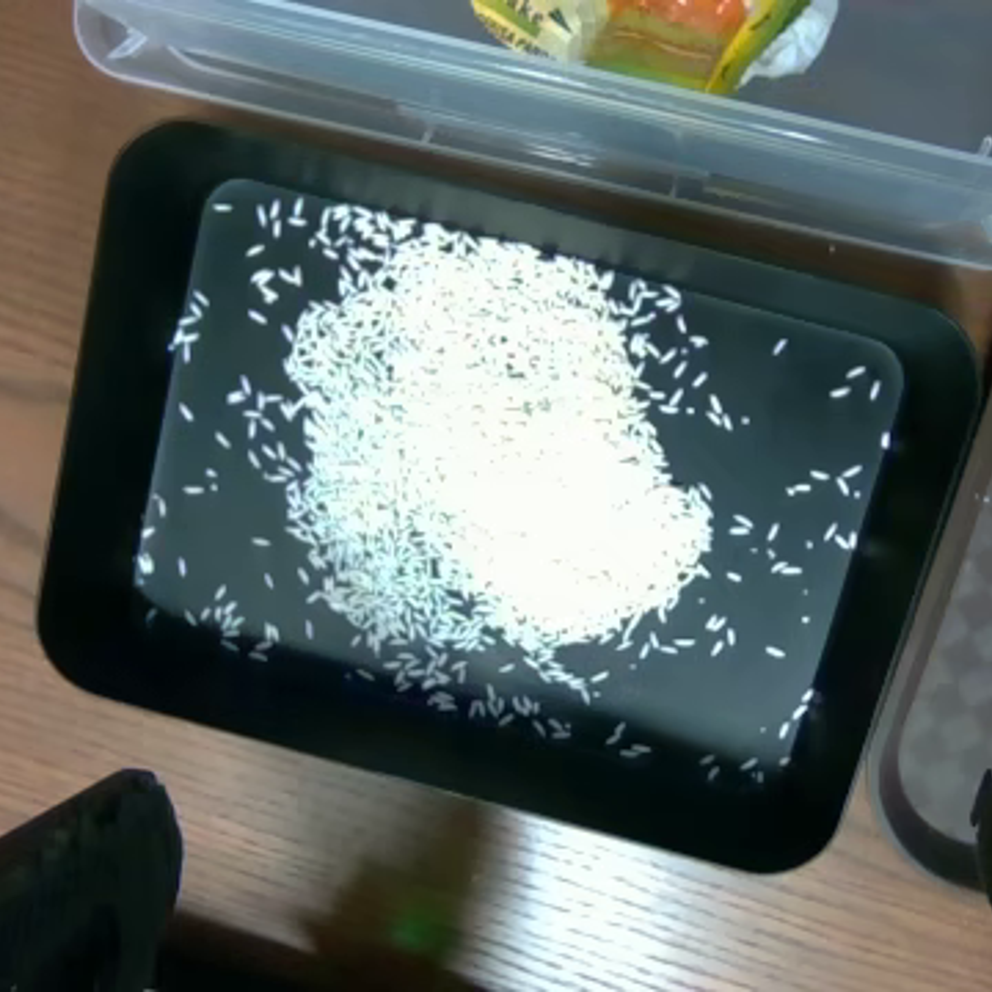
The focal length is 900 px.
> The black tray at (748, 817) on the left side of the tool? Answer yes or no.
no
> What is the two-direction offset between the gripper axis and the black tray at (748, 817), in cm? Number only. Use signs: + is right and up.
(6.4, -16.8)
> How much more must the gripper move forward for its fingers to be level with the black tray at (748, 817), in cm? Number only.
16.3
